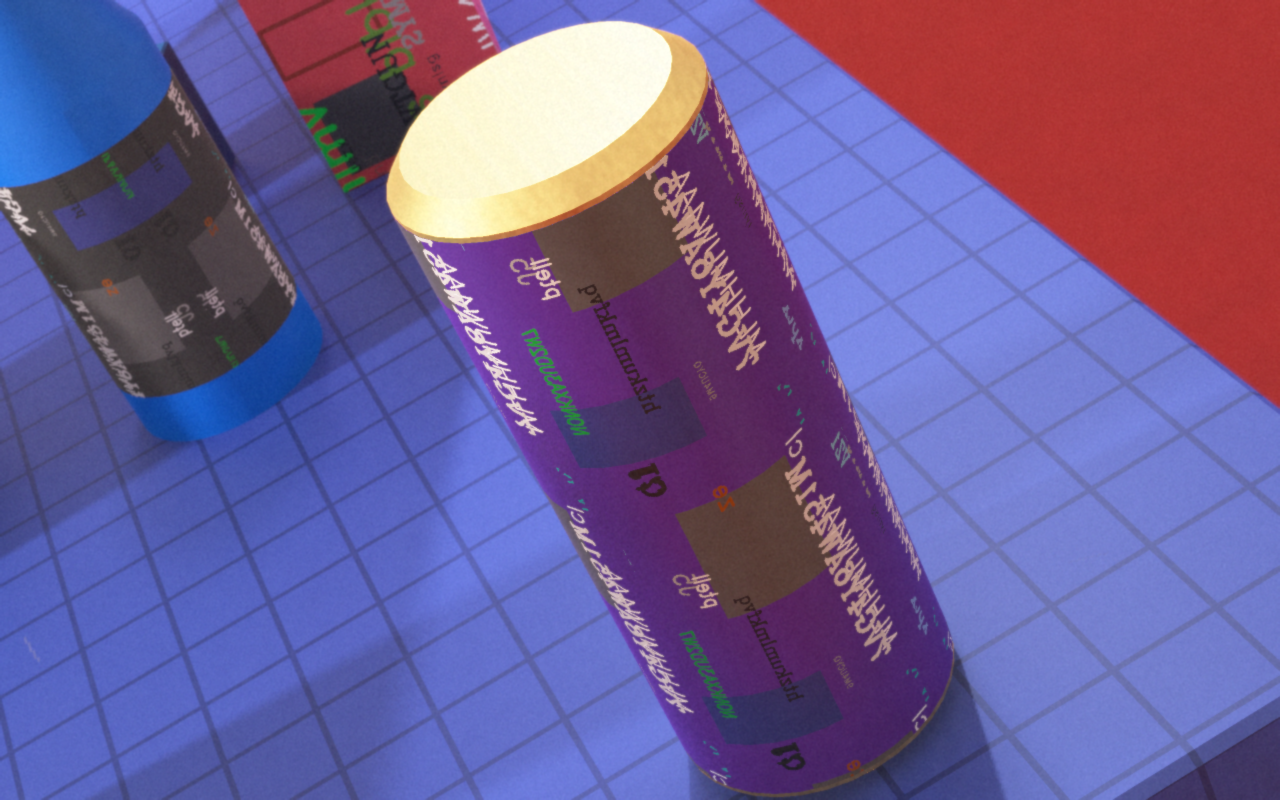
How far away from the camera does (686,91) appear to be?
13.65 inches

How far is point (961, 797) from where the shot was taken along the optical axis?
0.400 m

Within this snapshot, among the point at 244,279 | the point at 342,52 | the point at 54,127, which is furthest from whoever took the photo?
the point at 342,52

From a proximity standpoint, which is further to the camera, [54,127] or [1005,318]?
[54,127]

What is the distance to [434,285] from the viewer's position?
1.181 ft

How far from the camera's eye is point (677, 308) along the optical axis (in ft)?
1.148

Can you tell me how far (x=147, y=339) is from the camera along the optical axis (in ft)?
1.857

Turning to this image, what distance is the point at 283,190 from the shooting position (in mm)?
673

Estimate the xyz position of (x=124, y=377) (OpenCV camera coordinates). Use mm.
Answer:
(-127, -6, 579)

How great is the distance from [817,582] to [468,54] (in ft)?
0.971

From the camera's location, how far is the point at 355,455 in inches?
21.76

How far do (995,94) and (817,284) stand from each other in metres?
1.572

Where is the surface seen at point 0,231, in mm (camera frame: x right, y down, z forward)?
(-198, -52, 725)

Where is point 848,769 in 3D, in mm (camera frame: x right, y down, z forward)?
(36, 64, 405)

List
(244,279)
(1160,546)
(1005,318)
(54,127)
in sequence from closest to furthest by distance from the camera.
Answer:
(1160,546)
(1005,318)
(54,127)
(244,279)

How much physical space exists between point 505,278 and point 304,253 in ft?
0.996

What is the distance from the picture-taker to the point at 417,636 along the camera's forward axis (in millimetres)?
491

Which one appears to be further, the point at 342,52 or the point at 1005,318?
the point at 342,52

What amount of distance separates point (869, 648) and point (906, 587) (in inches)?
0.53

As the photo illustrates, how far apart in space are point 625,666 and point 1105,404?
108 millimetres

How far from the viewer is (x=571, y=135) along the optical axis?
1.131 ft

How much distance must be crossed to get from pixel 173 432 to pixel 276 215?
98mm

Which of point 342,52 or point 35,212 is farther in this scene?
point 342,52
